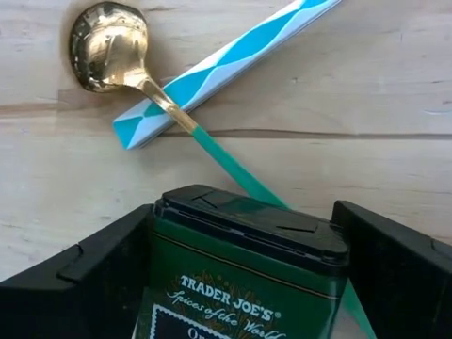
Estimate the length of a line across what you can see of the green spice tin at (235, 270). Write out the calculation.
True span ≈ 5.3 cm
Edge pixels: (150, 259), (343, 286)
Span in pixels = √((343 − 150)² + (286 − 259)²) = 195 px
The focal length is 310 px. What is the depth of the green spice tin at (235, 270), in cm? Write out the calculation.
Depth = focal length × true span / span in pixels = 310 × 5.3 / 195 = 8.4 cm
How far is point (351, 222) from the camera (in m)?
0.100
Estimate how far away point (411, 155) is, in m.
0.109
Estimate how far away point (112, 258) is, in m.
0.071
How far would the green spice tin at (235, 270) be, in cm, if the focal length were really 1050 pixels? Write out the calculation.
Depth = focal length × true span / span in pixels = 1050 × 5.3 / 195 = 28.5 cm
